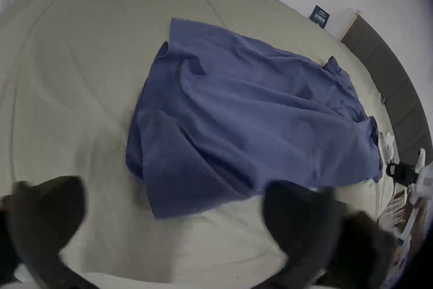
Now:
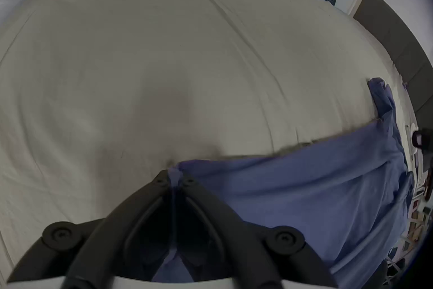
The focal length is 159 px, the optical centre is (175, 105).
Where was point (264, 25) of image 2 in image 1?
[247, 24]
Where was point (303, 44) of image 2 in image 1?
[277, 40]
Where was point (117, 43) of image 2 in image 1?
[145, 15]
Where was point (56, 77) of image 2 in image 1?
[97, 26]
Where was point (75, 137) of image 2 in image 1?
[111, 57]
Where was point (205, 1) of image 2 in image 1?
[207, 3]
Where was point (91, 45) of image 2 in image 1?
[125, 13]
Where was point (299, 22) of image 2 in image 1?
[279, 29]
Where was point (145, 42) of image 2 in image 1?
[164, 18]
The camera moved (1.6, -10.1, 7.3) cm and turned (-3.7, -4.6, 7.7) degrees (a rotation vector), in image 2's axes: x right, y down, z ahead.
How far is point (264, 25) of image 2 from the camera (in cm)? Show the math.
In image 1: (247, 24)
Lens distortion: too large to triangulate
Depth ≈ 23.0 cm
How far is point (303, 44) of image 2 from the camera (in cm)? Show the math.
In image 1: (277, 40)
Lens distortion: too large to triangulate
Depth ≈ 21.6 cm
